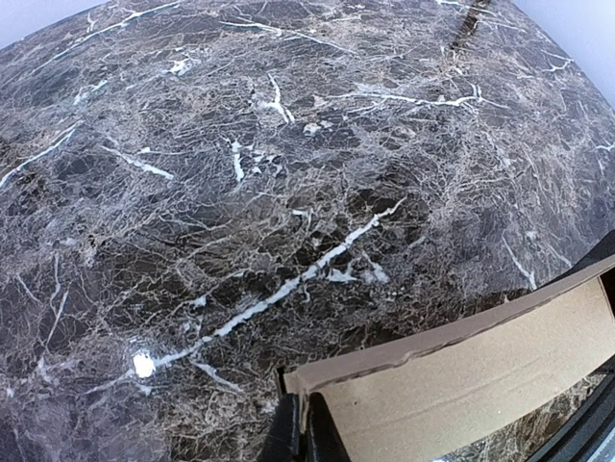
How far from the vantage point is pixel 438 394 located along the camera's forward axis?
0.384 ft

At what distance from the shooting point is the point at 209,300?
8.30 inches

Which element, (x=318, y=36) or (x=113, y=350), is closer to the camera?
(x=113, y=350)

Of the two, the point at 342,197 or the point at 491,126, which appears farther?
the point at 491,126

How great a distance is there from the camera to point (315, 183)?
0.254 m

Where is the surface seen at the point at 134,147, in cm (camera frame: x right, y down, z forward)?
(-14.3, -7.3, 25.4)

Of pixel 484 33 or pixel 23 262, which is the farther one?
pixel 484 33

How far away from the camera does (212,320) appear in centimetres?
20.6

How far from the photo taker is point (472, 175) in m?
0.273

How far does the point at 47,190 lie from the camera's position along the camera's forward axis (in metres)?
0.232

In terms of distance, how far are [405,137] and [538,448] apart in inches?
11.73

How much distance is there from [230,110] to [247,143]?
0.043m

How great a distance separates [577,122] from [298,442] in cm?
53.2

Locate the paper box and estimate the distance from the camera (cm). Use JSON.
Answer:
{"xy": [480, 376], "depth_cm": 12.2}

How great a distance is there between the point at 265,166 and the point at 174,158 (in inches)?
3.01

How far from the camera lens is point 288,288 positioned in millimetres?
219

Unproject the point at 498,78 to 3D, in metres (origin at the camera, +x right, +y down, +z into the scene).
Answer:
(0.262, -0.202, 0.347)

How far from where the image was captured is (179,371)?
19.0 cm
